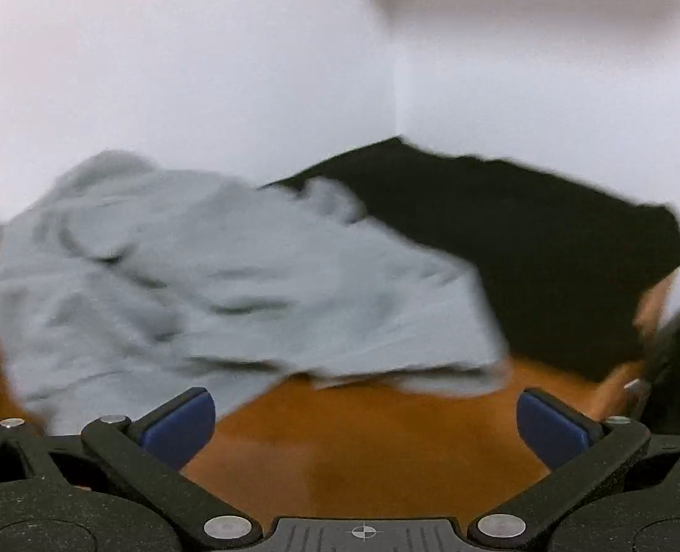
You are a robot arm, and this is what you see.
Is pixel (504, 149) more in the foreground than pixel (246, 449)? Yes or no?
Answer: no
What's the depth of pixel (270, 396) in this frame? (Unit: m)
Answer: 0.252
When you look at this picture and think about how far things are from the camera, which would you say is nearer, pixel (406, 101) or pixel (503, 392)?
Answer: pixel (503, 392)
